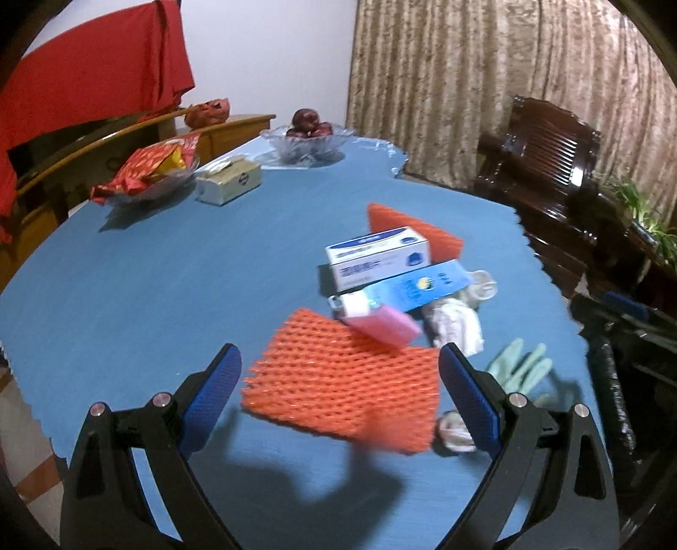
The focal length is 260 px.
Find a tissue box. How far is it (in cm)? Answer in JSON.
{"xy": [222, 180], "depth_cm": 42.7}
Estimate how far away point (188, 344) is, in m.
0.22
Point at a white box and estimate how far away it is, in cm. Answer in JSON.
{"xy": [377, 257], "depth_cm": 25.9}
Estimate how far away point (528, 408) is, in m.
0.06
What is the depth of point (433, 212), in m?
0.45
